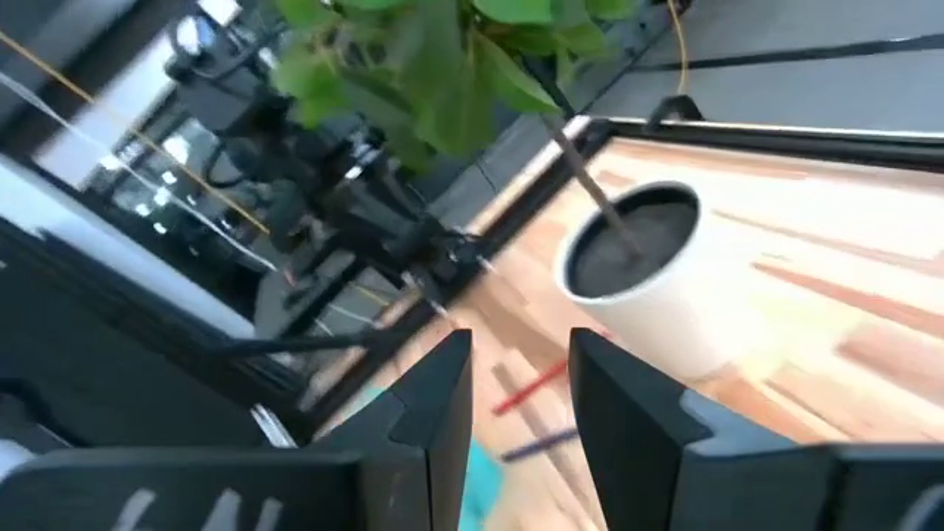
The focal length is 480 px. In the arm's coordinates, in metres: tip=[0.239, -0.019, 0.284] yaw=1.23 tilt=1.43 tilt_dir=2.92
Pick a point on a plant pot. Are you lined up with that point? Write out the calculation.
Plant pot: pixel (660, 297)
Going straight down, the gripper lands: below the picture
Gap right in the picture ≈ 0.010 m
Gap up in the picture ≈ 0.193 m
Picture right, in the arm's axes = (cos(yaw), sin(yaw)) = (cos(1.23), sin(1.23)) = (0.334, 0.942)
Picture up, in the arm's axes = (-sin(yaw), cos(yaw)) = (-0.942, 0.334)
Move = gap right × picture right + gap up × picture up = 0.010 × (0.334, 0.942) + 0.193 × (-0.942, 0.334) = (-0.178, 0.074) m
Target = tip + move = (0.239, -0.019) + (-0.178, 0.074) = (0.061, 0.055) m
Distance to move = √((-0.178)² + 0.074²) = 0.193 m
Lined up (within 0.02 m)? 0.193 ≥ 0.02, so no
